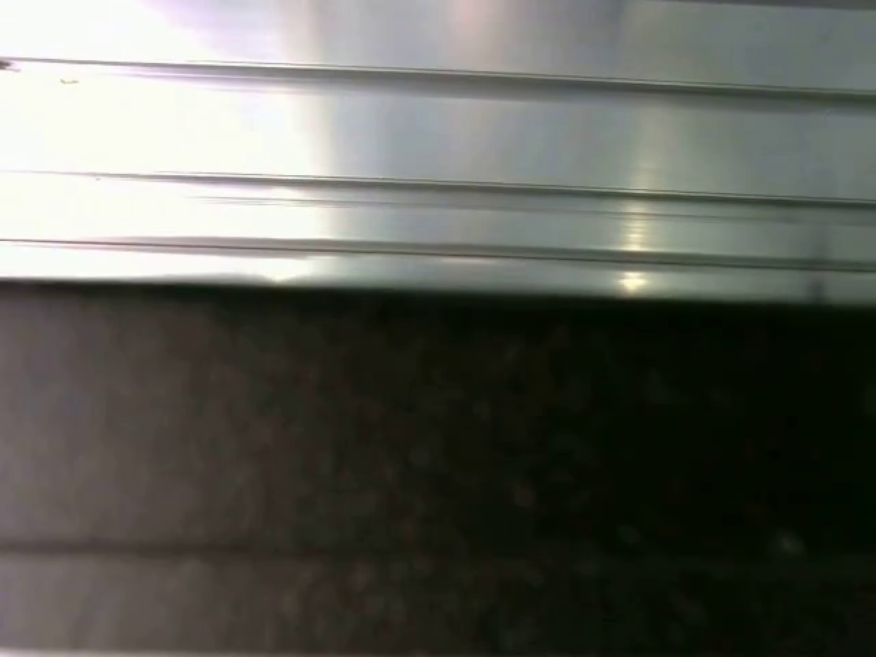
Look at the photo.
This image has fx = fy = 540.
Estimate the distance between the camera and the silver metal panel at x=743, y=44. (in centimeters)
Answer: 19.1 centimetres
